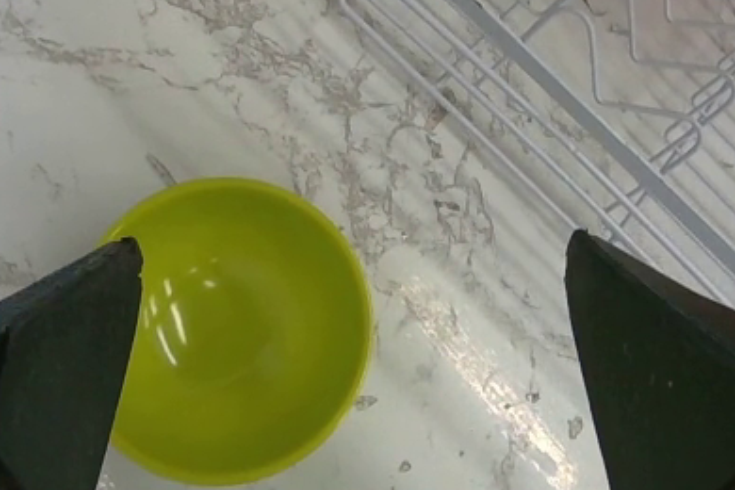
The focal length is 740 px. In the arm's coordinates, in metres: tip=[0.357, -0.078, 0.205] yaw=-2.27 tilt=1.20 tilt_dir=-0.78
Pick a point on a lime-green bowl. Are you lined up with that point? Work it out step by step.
Lime-green bowl: at (238, 332)
Where the gripper would land if it went straight down: (281, 331)
Offset right in the image ≈ -0.018 m
Offset up in the image ≈ 0.000 m
Image right, in the arm's axes = (cos(yaw), sin(yaw)) = (cos(-2.27), sin(-2.27)) = (-0.644, -0.765)
Image up, in the arm's axes = (-sin(yaw), cos(yaw)) = (0.765, -0.644)
Move = offset right × image right + offset up × image up = -0.018 × (-0.644, -0.765) + 0.000 × (0.765, -0.644) = (0.012, 0.014) m
New position = tip + move = (0.357, -0.078) + (0.012, 0.014) = (0.369, -0.064) m
Length of the move = √(0.012² + 0.014²) = 0.018 m
Lined up (within 0.02 m)? 0.018 < 0.02, so yes
